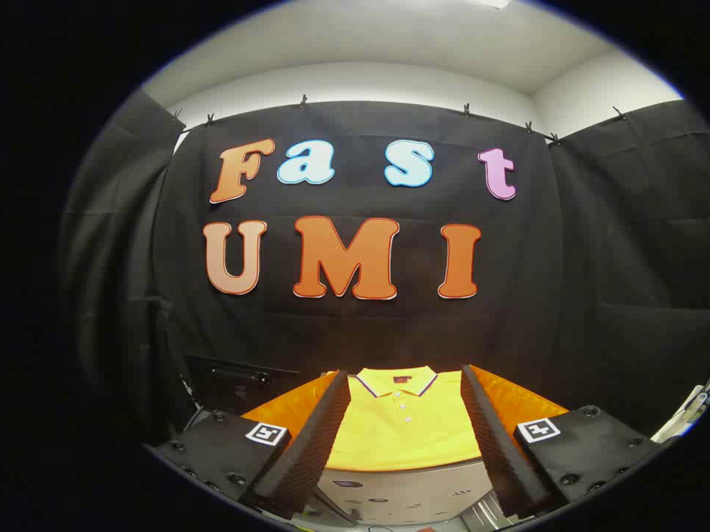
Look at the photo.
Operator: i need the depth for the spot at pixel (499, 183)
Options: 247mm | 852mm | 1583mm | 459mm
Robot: 852mm
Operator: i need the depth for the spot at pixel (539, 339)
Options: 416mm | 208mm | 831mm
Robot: 831mm
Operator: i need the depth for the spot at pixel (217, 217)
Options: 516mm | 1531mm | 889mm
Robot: 889mm
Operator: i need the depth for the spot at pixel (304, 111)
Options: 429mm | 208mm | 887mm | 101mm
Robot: 887mm
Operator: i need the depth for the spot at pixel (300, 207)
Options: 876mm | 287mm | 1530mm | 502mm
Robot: 876mm
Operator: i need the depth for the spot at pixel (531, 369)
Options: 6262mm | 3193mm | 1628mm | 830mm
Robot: 830mm
